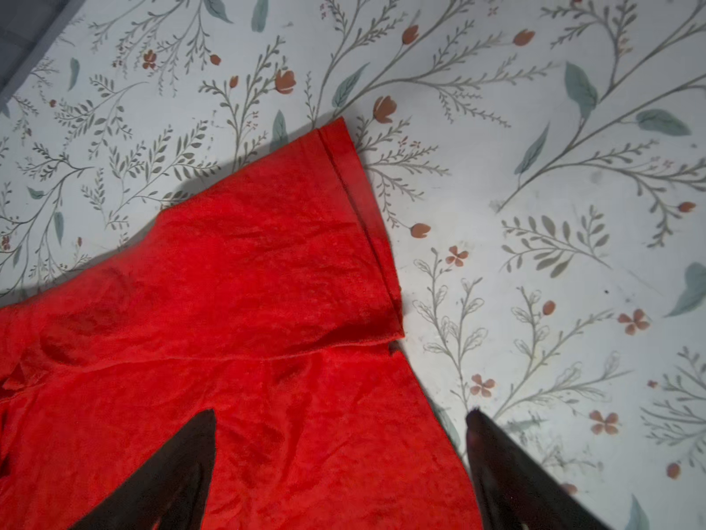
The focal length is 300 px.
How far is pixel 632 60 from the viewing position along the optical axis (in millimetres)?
152

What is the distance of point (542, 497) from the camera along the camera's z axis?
6.3 centimetres

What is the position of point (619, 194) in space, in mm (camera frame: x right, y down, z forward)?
(137, -34, 159)

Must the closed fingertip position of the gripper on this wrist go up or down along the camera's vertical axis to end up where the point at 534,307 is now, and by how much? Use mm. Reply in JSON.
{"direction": "up", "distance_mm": 26}

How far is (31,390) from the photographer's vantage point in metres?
0.280

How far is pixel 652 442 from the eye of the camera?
166 millimetres

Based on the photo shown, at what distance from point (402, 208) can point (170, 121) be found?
0.652 ft

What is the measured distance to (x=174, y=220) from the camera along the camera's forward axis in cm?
20.9

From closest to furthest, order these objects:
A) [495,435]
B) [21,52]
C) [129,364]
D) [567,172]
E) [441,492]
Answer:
[495,435] → [567,172] → [441,492] → [129,364] → [21,52]

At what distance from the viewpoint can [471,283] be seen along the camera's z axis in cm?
18.3

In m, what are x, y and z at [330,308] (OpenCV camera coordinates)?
(-0.016, 0.027, 0.197)

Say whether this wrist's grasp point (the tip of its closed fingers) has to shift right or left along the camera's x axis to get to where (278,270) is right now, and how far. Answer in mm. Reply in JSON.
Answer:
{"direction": "left", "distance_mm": 47}

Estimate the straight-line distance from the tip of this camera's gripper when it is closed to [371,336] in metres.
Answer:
0.092

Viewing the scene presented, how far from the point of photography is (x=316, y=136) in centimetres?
18.7

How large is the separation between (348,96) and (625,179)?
15.9 centimetres

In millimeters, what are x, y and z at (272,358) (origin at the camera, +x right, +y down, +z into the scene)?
(-56, 60, 205)

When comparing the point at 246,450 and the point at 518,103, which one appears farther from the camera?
the point at 246,450

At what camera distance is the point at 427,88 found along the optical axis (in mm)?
179

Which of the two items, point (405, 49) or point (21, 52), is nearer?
point (405, 49)

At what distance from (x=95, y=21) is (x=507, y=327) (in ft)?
1.296

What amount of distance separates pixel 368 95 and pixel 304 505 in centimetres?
27.9

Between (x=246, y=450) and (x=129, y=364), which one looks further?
(x=129, y=364)

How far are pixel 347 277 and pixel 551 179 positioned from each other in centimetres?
12.7

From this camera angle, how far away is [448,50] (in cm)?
17.4

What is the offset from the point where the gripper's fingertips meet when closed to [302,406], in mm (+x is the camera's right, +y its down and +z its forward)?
(-32, 47, 120)

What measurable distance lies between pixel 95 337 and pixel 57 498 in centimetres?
21.4

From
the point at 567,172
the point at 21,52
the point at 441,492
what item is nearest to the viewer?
the point at 567,172
